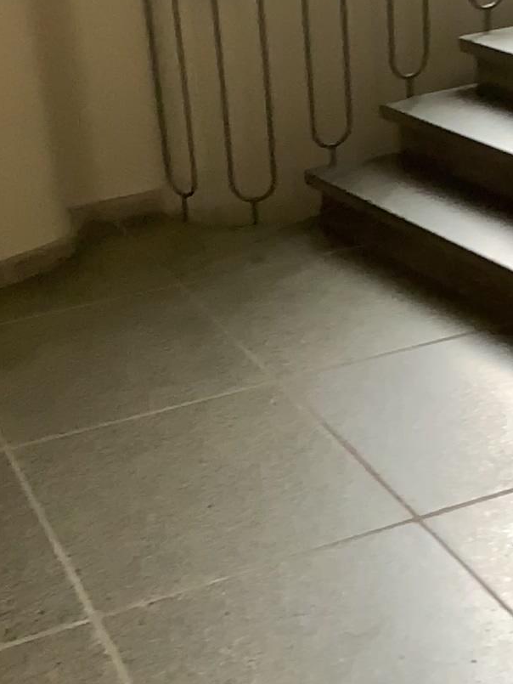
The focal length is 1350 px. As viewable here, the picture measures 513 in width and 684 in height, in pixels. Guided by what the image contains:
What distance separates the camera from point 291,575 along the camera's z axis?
258 cm

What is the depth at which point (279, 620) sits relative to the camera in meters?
2.46

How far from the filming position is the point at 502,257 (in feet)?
11.5

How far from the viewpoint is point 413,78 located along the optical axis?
15.6 ft

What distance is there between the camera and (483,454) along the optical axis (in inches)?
116

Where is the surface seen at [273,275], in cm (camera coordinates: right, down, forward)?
(5, -19, 400)

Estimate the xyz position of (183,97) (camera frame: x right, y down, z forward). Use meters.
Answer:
(-0.24, -0.80, 4.47)

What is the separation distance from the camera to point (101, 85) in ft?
14.2

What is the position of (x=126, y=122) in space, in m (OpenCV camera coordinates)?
(-0.42, -0.71, 4.40)

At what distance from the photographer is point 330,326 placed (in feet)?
11.9

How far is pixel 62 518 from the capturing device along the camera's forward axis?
2.83 m

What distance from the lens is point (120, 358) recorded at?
11.6ft
